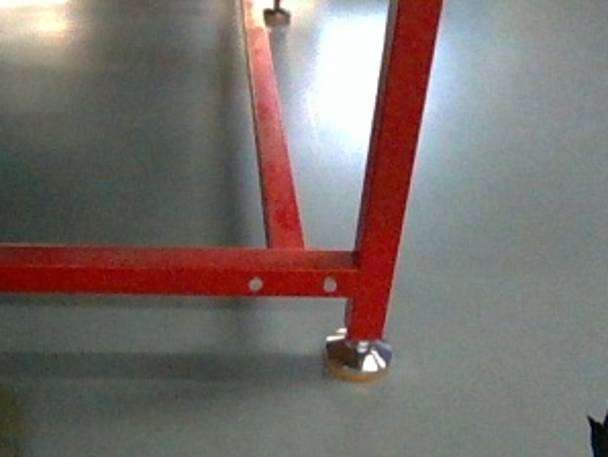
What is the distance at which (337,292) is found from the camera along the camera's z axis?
2.982ft

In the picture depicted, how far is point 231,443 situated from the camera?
86.2cm

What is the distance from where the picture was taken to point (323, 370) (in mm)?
974

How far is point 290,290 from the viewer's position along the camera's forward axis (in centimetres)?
90.0

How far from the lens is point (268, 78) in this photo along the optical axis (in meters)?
1.37
